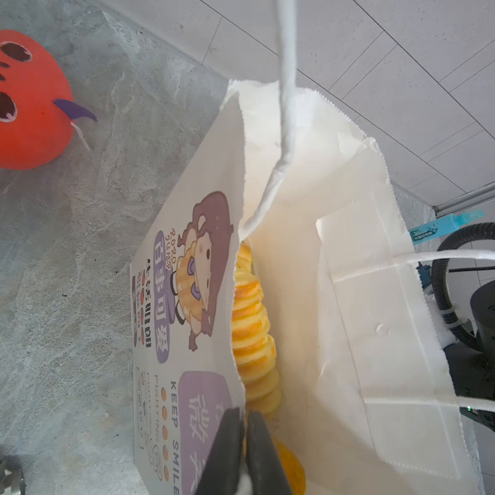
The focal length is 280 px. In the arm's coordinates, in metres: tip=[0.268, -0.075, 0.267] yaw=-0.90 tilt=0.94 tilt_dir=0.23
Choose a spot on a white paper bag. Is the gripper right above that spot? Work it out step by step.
White paper bag: at (352, 328)
Spot straight below the gripper: (200, 409)
Error right in the picture ~ 0.117 m
Error up in the picture ~ 0.039 m
Picture right, in the arm's axes = (cos(yaw), sin(yaw)) = (cos(-0.90), sin(-0.90)) = (0.622, -0.783)
Picture up, in the arm's axes = (-sin(yaw), cos(yaw)) = (0.783, 0.622)
Move = error right * picture right + error up * picture up = 0.117 * (0.622, -0.783) + 0.039 * (0.783, 0.622) = (0.103, -0.067) m
New position = tip + move = (0.268, -0.075) + (0.103, -0.067) = (0.371, -0.142) m
Length of the move = sqrt(0.103**2 + (-0.067)**2) = 0.123 m
Lined up (within 0.02 m)? 0.123 >= 0.02, so no
